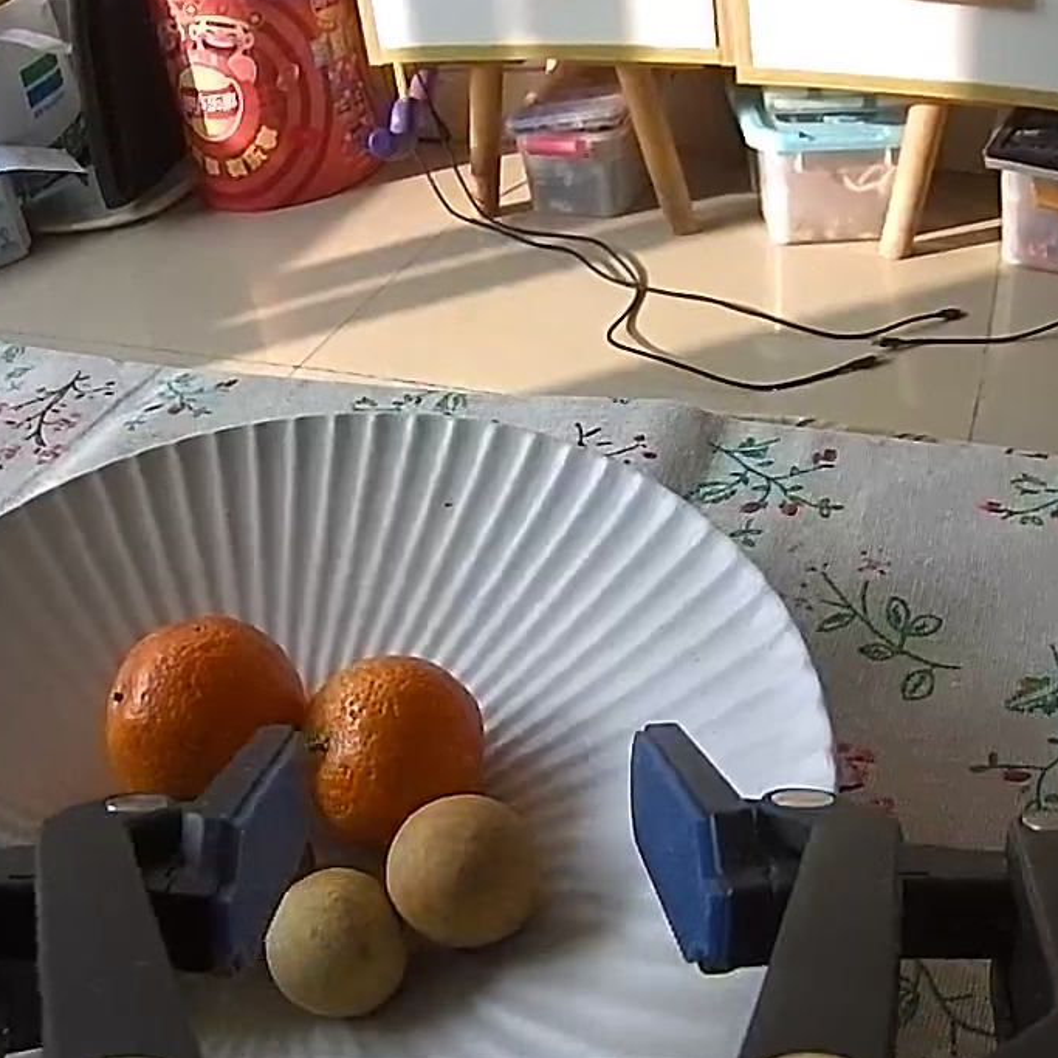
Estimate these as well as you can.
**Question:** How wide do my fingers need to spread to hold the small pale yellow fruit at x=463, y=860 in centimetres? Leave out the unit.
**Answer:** 2.5

